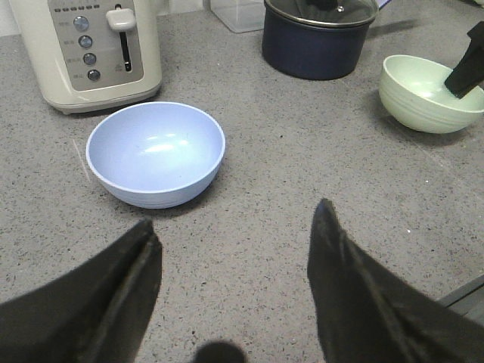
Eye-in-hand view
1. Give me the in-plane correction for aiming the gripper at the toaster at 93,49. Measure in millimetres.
left: 158, up: 47
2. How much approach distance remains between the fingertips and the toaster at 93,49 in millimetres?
335
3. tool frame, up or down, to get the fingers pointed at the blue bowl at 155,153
down
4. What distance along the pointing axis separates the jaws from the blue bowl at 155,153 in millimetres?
302
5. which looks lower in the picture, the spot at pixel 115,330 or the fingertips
the spot at pixel 115,330
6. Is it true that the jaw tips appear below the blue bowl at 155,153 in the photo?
yes
